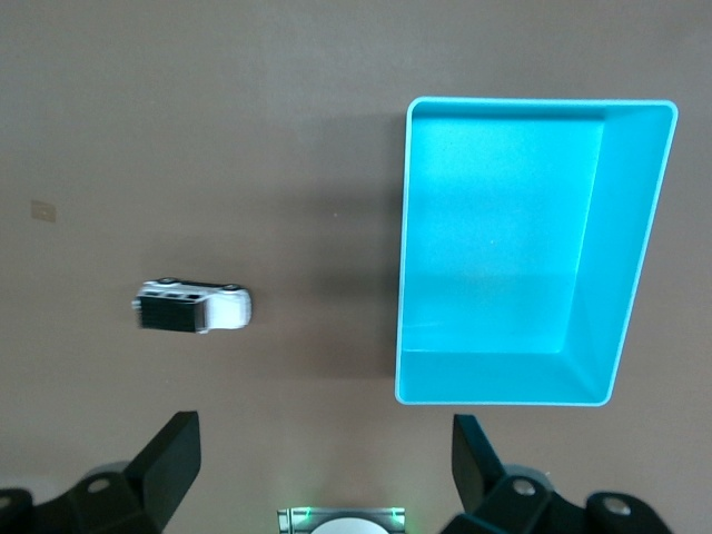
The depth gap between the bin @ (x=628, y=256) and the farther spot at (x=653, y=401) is 15.7 cm.
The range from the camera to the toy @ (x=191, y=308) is 47.1 cm.
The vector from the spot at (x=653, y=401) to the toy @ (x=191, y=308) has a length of 62.4 cm.
